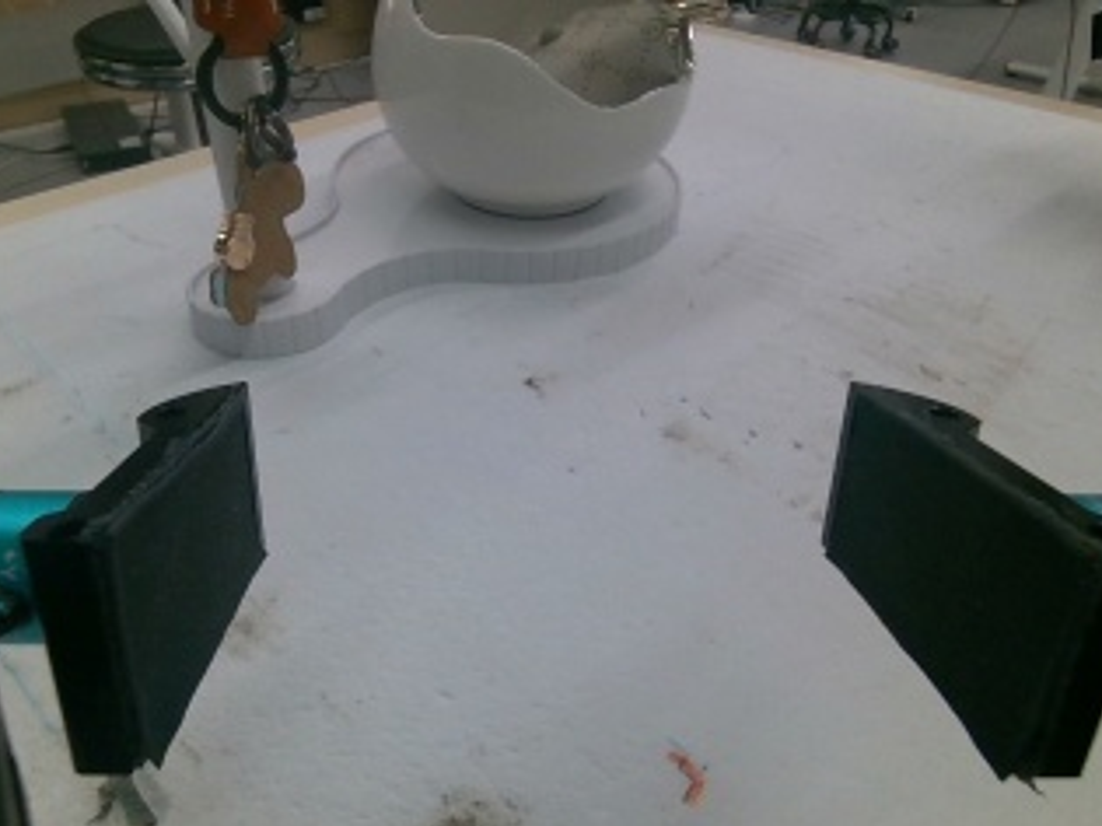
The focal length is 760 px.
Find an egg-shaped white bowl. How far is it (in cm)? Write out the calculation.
Pixel: (530, 141)
Opposite edges: (383, 108), (683, 108)
Size in the image = 683 - 383 = 300 px
Actual size: about 12.1 cm
Distance = focal length * actual size / size in the image = 760 * 12.1 / 300 = 30.7 cm
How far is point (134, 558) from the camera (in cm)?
7.1
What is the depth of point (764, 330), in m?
0.294
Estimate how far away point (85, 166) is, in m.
1.914
